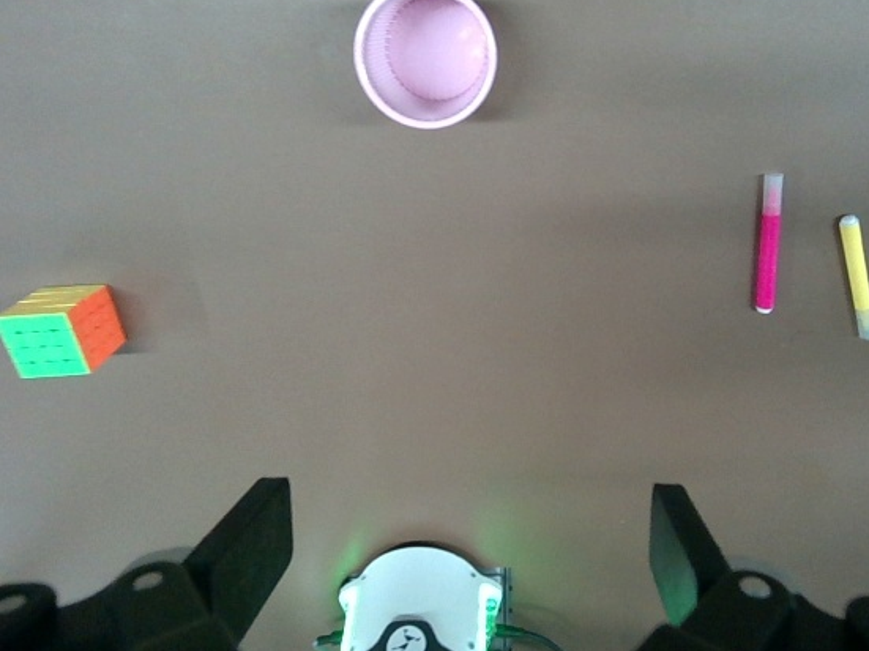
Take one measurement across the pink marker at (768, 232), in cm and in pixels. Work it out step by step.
Real size ~ 12.9 cm
Edges: (763, 313), (773, 174)
Size in the image = sqrt((773 - 763)**2 + (313 - 174)**2) = 139 px
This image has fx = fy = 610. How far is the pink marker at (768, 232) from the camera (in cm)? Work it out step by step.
Distance from the camera = focal length * real size / size in the image = 610 * 12.9 / 139 = 56.6 cm
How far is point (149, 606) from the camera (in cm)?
9.8
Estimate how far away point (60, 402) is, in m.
0.598
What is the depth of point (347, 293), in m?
0.560
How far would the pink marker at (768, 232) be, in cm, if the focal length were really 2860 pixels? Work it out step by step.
Distance from the camera = focal length * real size / size in the image = 2860 * 12.9 / 139 = 265.4 cm
